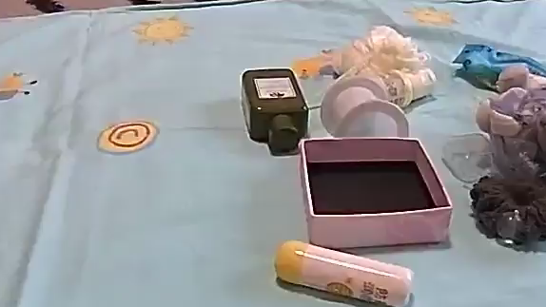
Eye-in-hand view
If the wrist camera were rolled a full turn about its viewing axis before the shot, which side of the white tape roll would the dark green bottle at (271, 107) appear on, right or left?
A: right B: left
Answer:
B
Of the white tape roll or the dark green bottle at (271, 107), which would a left-moving sweep hit last?
A: the white tape roll B: the dark green bottle
Answer:
B
After flipping this image so left swaps with right, is the dark scrunchie on the left or right?
A: right B: left
Answer:
B
If y coordinates were measured upward from the bottom edge of the photo, which of the dark green bottle at (271, 107) or the dark scrunchie would have the larger y?
A: the dark green bottle B: the dark scrunchie
Answer:
A
